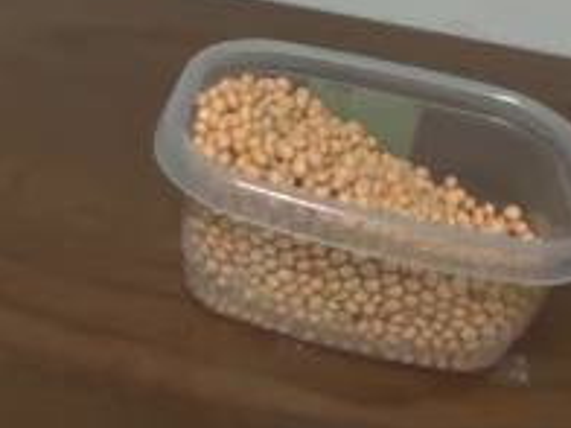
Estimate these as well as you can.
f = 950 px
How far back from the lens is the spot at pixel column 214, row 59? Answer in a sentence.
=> The camera is 376 millimeters from the spot at pixel column 214, row 59.
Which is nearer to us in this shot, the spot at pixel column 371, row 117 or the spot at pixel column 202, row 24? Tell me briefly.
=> Should be the spot at pixel column 371, row 117.
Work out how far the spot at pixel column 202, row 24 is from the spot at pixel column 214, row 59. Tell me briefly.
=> 199 millimeters
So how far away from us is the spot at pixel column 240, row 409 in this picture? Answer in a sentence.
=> The spot at pixel column 240, row 409 sits about 330 millimeters away.
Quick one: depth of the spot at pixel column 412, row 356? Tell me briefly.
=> Close to 351 millimeters.
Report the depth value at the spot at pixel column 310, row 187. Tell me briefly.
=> 334 millimeters, roughly.
